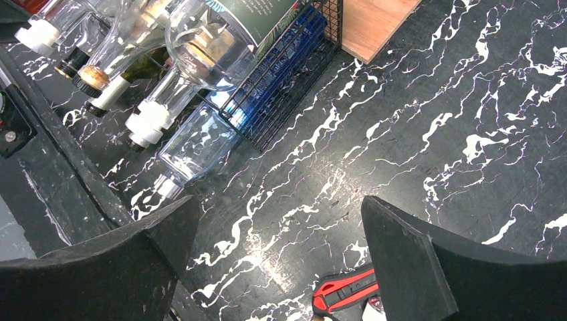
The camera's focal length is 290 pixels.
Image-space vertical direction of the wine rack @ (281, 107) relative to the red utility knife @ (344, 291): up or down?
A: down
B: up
B
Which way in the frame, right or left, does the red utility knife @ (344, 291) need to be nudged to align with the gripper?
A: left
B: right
A
